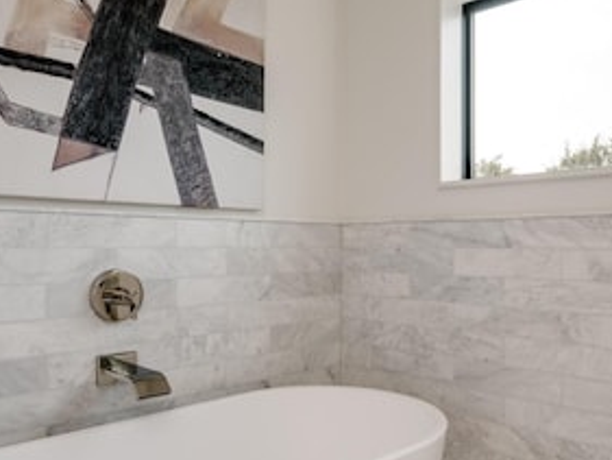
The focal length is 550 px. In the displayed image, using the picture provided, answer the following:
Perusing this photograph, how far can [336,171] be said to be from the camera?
2.43 meters

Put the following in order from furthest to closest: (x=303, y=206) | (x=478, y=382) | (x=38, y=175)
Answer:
(x=303, y=206), (x=478, y=382), (x=38, y=175)

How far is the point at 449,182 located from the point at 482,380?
728 millimetres

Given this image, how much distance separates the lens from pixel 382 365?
2234 millimetres

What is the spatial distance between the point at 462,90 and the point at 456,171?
342mm

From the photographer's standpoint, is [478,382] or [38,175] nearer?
[38,175]

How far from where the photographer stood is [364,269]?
2.31 meters

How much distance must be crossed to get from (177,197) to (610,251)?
1385mm

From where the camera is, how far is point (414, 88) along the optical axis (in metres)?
2.18

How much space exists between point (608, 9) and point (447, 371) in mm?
1400

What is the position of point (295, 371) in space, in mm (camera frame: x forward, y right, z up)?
(2217, -33, -571)

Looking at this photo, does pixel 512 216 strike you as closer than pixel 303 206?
Yes

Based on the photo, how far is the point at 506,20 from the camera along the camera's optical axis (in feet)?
7.10

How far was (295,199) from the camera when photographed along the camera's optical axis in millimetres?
2254

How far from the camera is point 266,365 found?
7.00ft

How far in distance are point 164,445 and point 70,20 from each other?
1.27m

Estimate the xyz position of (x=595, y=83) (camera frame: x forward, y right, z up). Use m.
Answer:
(1.88, 1.03, 0.51)

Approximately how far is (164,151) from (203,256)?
379 millimetres

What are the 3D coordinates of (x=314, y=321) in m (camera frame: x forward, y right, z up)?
(2.29, 0.05, -0.38)

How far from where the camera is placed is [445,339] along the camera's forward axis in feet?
6.62

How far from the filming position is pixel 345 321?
93.6 inches

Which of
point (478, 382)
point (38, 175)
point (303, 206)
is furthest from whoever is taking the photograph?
point (303, 206)

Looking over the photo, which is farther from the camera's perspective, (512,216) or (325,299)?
(325,299)
